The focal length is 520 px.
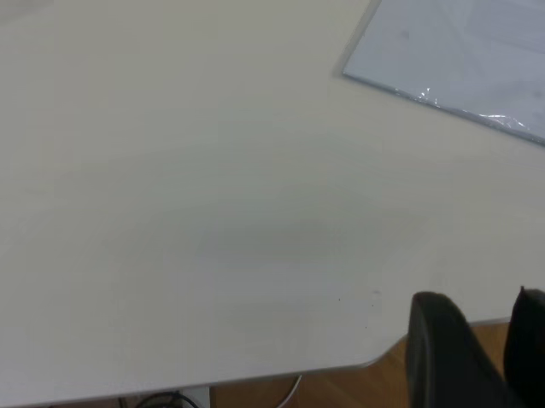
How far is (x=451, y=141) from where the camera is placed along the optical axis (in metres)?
0.518

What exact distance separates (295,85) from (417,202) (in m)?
0.177

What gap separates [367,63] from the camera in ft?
1.833

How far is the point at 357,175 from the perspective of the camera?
1.658ft

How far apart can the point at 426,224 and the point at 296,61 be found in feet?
0.735

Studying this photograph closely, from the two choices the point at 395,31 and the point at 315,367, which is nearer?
the point at 315,367

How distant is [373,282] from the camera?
460 mm

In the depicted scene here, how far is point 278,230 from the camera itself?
484 millimetres

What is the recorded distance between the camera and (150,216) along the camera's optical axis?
19.42 inches

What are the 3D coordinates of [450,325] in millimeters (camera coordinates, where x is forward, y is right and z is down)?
(105, 36, 25)

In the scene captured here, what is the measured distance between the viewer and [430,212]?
487 mm

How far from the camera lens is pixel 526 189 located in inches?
19.45

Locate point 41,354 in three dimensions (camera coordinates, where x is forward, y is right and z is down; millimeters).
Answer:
(443, -193, 126)

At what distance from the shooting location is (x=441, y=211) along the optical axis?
0.487 meters

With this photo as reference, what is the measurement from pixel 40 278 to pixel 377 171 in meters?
0.325

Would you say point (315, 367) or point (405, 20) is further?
point (405, 20)

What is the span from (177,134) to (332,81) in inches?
6.74

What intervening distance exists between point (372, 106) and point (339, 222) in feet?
0.443

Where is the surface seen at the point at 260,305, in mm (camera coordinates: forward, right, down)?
(454, -11, 88)

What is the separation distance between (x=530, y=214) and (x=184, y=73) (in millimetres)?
372
